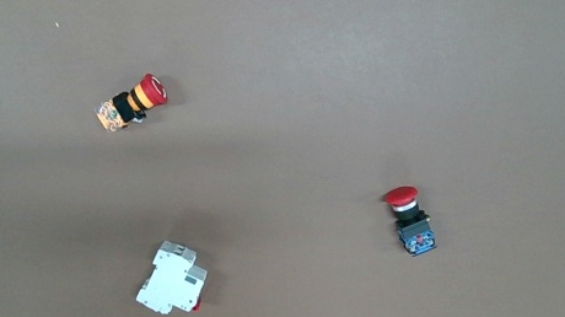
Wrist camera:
### If the left and right halves of the photo were swapped, would the white circuit breaker end up in the left half?
no

### A vertical line starts at the photo's centre and slides sideways. To cross the white circuit breaker before reaching a side edge, which way should it slide, right or left?
left

